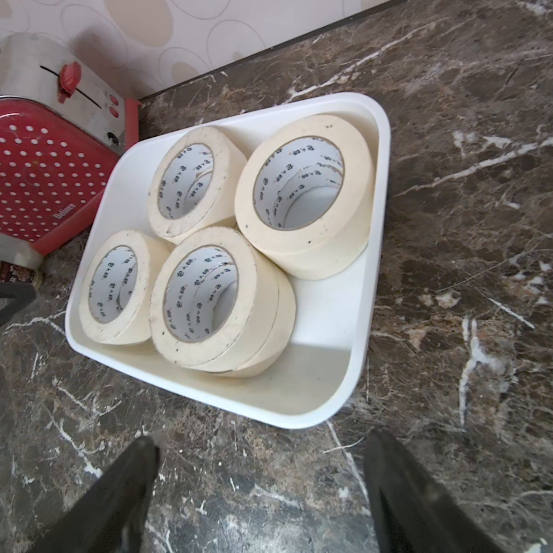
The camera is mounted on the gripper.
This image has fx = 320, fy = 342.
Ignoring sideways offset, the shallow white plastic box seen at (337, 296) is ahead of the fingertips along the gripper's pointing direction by 18 cm.
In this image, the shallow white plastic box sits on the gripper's right.
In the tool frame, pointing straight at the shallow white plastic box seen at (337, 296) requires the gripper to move down.
